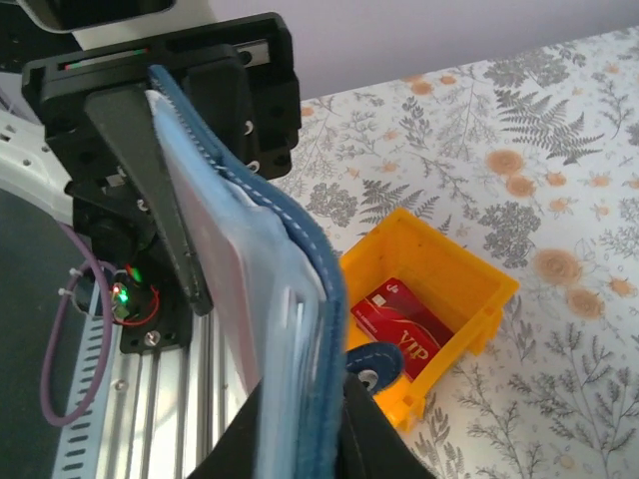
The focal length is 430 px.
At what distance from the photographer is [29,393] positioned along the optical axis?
0.405 meters

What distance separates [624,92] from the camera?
540 millimetres

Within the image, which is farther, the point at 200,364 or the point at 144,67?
the point at 200,364

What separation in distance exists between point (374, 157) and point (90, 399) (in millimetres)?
400

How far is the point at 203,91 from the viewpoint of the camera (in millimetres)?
145

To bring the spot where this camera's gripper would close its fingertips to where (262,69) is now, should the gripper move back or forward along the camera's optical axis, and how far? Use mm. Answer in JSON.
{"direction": "forward", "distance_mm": 81}

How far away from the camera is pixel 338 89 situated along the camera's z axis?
678 millimetres

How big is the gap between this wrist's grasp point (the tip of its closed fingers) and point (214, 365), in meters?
0.330

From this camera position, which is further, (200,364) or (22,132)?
(200,364)

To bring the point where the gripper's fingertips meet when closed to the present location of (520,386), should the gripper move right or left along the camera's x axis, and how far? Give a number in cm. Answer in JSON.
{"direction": "right", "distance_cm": 16.5}

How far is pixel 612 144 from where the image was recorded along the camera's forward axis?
0.492 metres

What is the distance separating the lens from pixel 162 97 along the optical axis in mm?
116

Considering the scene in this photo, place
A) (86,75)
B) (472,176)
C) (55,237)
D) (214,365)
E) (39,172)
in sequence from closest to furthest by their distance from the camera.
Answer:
(86,75) < (39,172) < (214,365) < (472,176) < (55,237)

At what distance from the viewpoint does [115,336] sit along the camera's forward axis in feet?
1.408

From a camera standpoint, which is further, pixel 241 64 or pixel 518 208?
pixel 518 208

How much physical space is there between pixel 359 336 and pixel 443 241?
0.112 meters

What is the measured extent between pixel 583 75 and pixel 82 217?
620 mm

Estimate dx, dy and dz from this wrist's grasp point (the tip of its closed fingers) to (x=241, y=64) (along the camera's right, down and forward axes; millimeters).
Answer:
(-27, -96, 54)

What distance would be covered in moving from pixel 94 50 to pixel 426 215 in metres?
0.376

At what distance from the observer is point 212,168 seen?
8.5 centimetres

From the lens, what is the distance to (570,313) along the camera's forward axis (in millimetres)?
382

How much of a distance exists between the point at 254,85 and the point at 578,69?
0.569 meters

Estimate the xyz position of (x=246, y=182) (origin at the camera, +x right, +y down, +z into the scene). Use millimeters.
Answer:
(-13, -10, 77)

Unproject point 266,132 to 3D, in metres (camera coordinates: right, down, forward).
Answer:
(-0.024, -0.048, 0.193)

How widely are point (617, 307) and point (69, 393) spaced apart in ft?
1.671

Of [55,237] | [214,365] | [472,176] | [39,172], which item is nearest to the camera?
[39,172]

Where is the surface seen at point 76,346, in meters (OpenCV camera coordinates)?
(-0.250, 0.110, 0.430)
